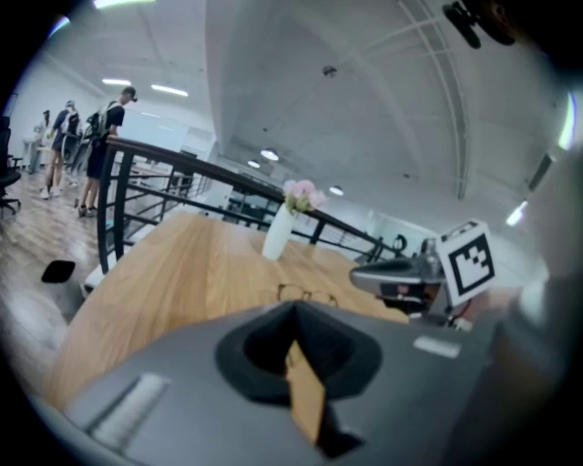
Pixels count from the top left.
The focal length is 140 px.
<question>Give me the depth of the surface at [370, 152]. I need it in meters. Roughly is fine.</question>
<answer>about 3.3 meters</answer>
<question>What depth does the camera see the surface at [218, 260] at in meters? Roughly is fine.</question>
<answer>about 0.3 meters</answer>
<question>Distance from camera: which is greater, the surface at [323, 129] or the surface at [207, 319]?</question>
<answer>the surface at [323, 129]</answer>
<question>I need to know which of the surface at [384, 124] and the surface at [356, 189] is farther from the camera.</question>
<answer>the surface at [356, 189]</answer>
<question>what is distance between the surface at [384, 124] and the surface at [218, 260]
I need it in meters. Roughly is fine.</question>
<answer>about 3.8 meters</answer>
